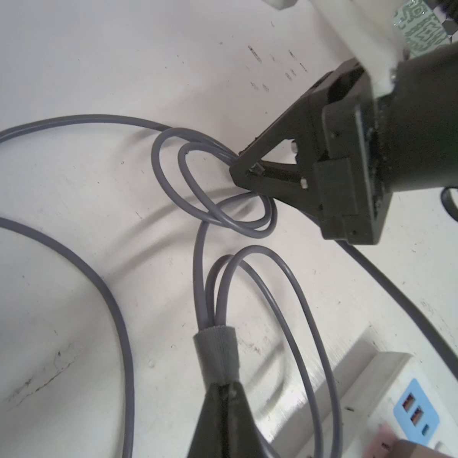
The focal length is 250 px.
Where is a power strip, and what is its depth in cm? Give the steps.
Position in the image: (394, 407)
Edges: (341, 405), (443, 405)
Apparent size = 443 - 341 = 102 px
Real size ≈ 7.6 cm
Depth = focal length * real size / apparent size = 250 * 7.6 / 102 = 18.6 cm
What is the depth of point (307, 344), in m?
0.197
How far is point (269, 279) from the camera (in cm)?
20.2
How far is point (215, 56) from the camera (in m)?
0.258
